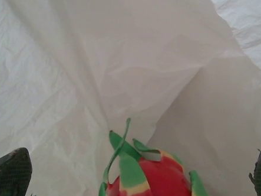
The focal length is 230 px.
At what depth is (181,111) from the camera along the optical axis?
320 millimetres

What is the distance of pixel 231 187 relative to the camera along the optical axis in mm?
239

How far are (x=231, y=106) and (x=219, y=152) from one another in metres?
0.065

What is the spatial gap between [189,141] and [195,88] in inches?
3.23

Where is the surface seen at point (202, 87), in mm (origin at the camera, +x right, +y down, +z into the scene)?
(103, -16, 328)

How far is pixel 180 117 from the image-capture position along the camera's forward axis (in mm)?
315

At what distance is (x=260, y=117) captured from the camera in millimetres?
268

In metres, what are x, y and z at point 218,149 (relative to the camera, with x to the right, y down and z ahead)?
(0.102, 0.059, 0.267)

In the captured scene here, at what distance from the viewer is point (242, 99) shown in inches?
11.47

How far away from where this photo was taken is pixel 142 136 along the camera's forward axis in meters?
0.333

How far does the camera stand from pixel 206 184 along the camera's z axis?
25.1 centimetres

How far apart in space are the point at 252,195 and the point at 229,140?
0.203ft

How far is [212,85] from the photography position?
0.321 m

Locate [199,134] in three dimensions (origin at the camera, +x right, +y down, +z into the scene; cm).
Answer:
(8.7, 4.6, 28.8)

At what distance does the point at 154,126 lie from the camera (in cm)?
33.4
